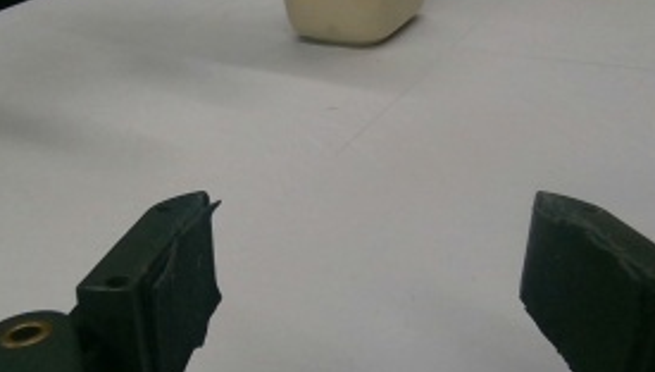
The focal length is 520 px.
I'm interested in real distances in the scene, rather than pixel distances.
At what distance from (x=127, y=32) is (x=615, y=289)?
0.45 metres

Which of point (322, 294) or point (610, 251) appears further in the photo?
point (322, 294)

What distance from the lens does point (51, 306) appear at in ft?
0.62

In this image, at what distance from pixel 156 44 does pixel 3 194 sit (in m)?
0.19

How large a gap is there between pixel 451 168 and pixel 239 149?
0.10 meters

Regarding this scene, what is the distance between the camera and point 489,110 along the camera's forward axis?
26.1 cm

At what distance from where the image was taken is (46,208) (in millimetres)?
243

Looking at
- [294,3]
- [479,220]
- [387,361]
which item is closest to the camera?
[387,361]

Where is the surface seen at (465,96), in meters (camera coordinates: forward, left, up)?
(0.275, -0.073, 0.047)

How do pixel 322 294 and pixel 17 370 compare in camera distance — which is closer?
pixel 17 370

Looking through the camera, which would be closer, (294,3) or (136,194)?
(136,194)

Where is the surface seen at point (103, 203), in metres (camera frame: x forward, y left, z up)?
(0.239, 0.104, -0.008)

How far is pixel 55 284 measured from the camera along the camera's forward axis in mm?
198

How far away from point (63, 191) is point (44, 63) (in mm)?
207

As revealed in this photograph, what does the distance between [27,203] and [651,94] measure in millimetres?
306

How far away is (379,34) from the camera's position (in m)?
0.34

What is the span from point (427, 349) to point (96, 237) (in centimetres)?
14.7

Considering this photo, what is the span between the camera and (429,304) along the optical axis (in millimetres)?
167

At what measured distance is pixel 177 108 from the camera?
31.1 cm

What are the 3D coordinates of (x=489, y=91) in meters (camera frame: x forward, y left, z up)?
(0.276, -0.086, 0.049)

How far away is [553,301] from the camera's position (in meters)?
0.09

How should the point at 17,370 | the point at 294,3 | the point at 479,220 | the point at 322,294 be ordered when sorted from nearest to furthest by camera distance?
the point at 17,370 → the point at 322,294 → the point at 479,220 → the point at 294,3

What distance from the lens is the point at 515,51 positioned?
0.31 metres
